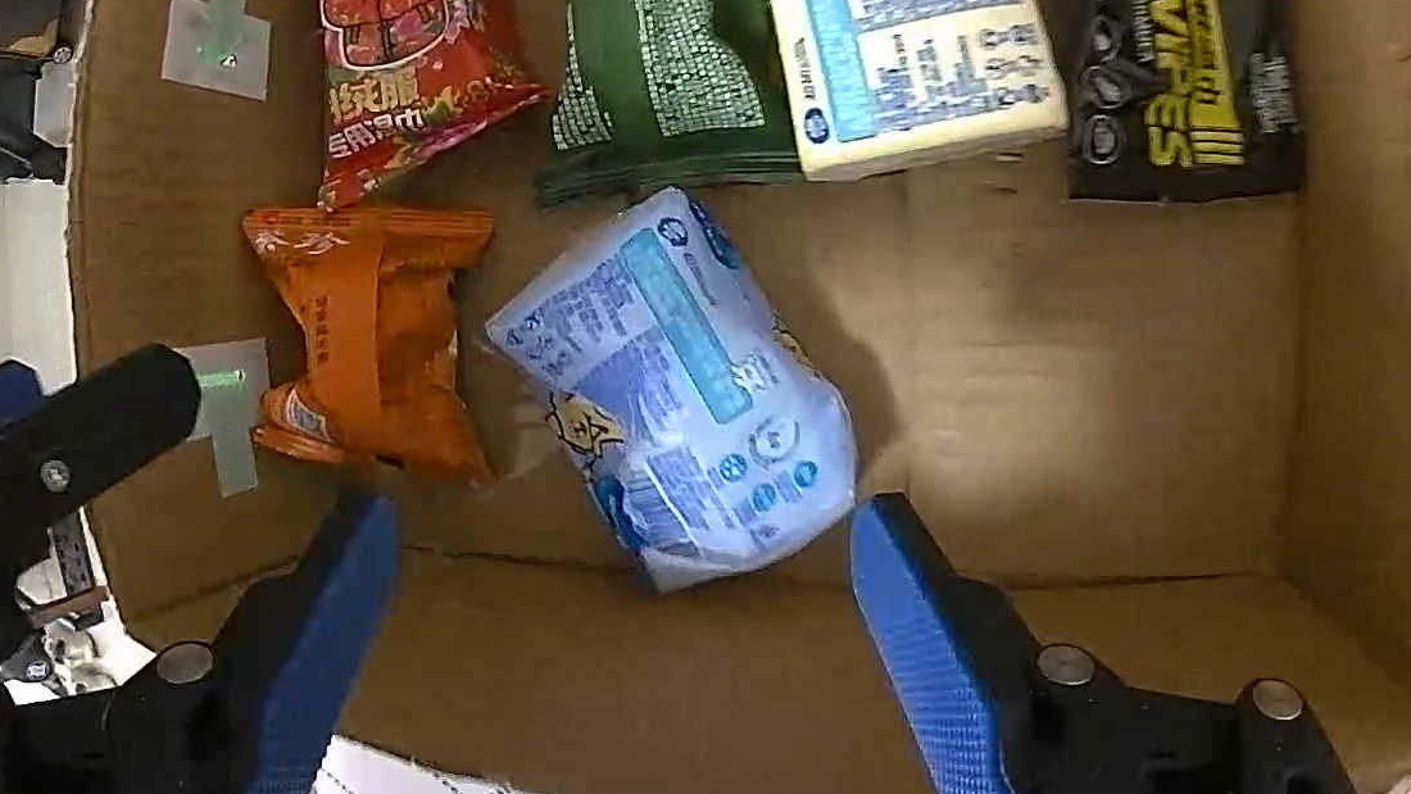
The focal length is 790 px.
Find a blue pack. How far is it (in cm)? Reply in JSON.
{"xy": [694, 420], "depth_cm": 17.6}
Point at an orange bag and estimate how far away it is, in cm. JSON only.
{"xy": [359, 280], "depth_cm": 19.8}
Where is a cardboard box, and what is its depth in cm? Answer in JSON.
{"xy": [1237, 443], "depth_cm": 15.7}
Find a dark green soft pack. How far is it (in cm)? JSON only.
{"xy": [674, 77], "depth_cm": 17.2}
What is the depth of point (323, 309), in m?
0.200
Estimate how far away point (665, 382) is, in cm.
17.8
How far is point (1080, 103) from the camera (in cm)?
16.0
